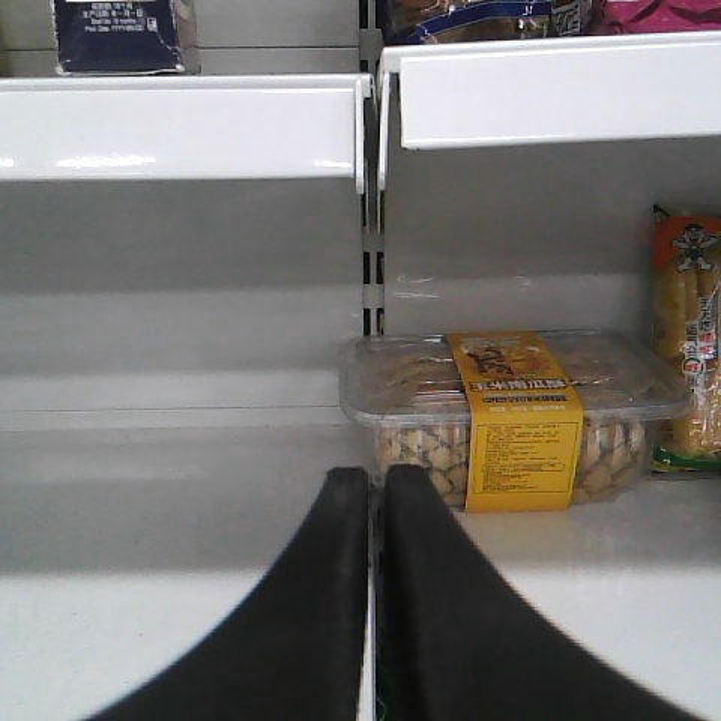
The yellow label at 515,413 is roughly 74 mm across.
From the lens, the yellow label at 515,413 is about 484 mm away.
